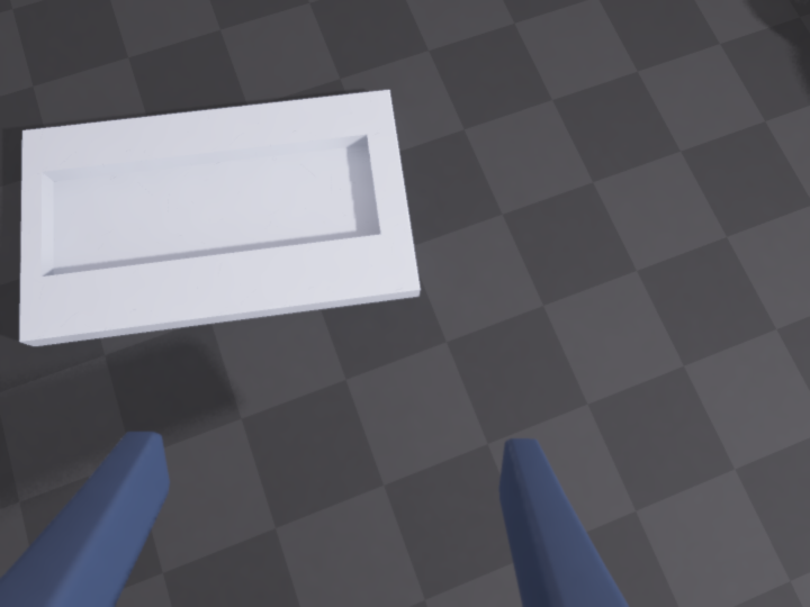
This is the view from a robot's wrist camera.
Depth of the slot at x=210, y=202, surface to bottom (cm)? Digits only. 0.7
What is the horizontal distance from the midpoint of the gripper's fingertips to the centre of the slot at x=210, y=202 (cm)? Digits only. 9.2
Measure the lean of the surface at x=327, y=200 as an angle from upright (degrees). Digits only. 90
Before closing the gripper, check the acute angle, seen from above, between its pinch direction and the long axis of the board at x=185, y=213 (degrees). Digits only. 9
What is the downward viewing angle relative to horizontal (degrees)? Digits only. 76
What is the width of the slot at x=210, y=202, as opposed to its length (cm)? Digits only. 3.5
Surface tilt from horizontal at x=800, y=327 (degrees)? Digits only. 0
